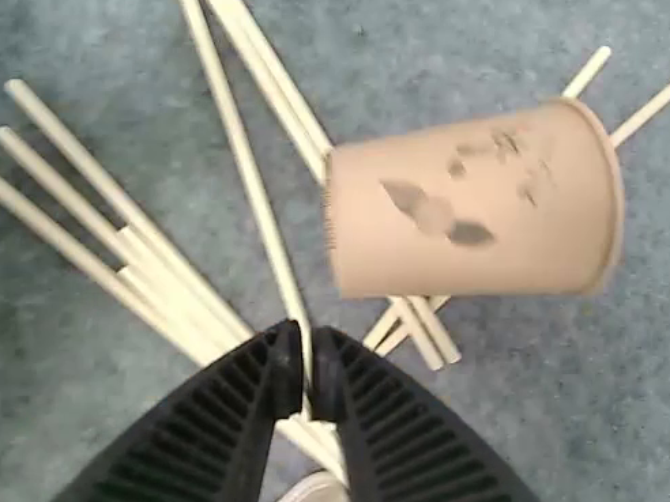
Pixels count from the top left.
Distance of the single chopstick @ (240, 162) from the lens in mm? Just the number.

254

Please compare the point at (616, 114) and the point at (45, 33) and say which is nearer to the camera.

point at (45, 33)

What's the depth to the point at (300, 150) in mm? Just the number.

259

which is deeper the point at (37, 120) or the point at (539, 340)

point at (539, 340)

